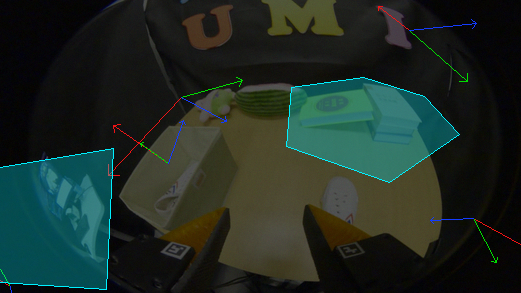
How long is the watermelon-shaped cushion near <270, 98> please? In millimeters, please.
about 289 mm

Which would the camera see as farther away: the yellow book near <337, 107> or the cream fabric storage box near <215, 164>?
the yellow book

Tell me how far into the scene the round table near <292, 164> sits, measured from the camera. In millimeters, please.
about 468 mm

